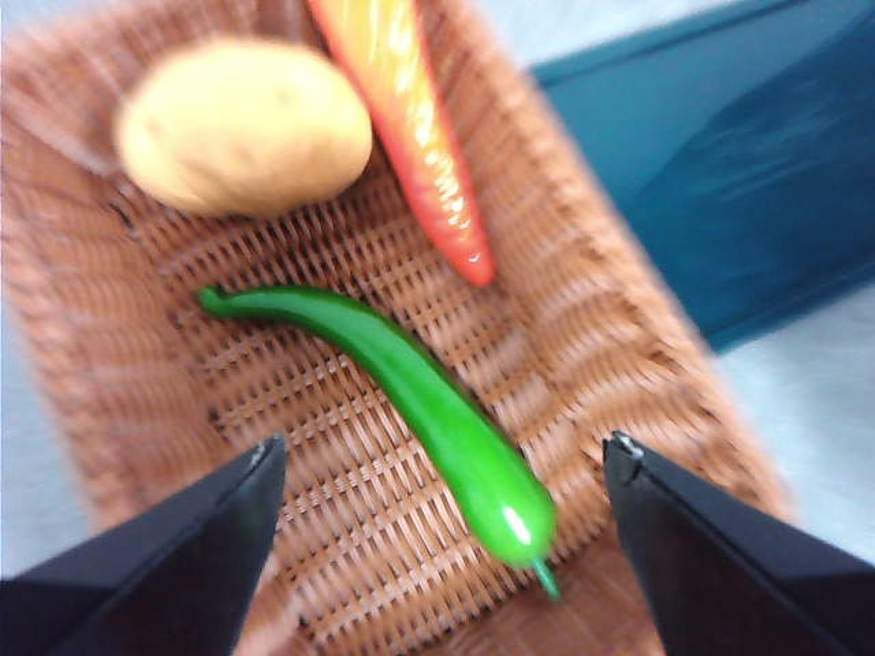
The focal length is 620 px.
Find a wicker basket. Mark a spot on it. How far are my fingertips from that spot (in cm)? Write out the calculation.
Where the fingertips would meet: pixel (447, 454), depth: about 13.3 cm
Wicker basket: pixel (602, 356), depth: about 24.6 cm
Forward = object depth - fingertip depth = 24.6 - 13.3 = 11.3 cm
Right of the fingertips: about 6.1 cm
Down from the fingertips: about -1.6 cm
Total distance = sqrt(forward^2 + right^2 + down^2) = sqrt(11.3^2 + 6.1^2 + (-1.6)^2) = 12.9 cm
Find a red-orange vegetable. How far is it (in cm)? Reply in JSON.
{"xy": [412, 123], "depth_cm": 25.1}
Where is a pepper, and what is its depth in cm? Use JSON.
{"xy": [412, 397], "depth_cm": 23.3}
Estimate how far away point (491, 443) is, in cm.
22.6
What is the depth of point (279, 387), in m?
0.256
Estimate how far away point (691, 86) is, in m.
0.334
